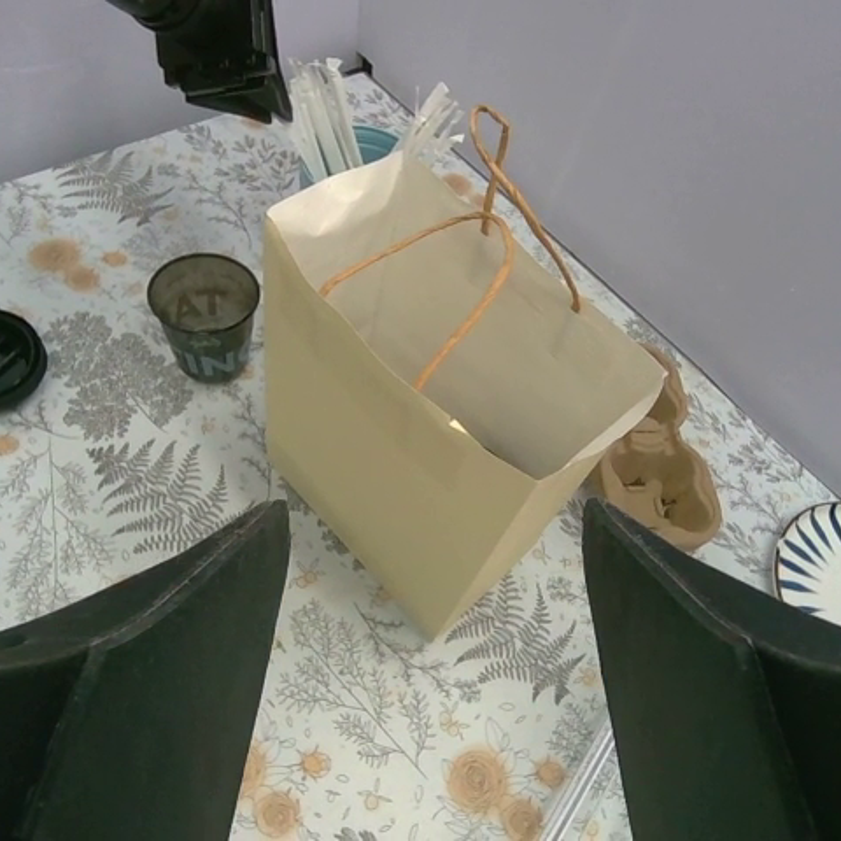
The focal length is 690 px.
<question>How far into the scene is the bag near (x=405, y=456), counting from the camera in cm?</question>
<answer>38 centimeters.</answer>
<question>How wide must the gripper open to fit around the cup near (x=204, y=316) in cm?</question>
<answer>8 centimeters.</answer>
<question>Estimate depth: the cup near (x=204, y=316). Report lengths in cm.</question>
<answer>64 centimeters.</answer>
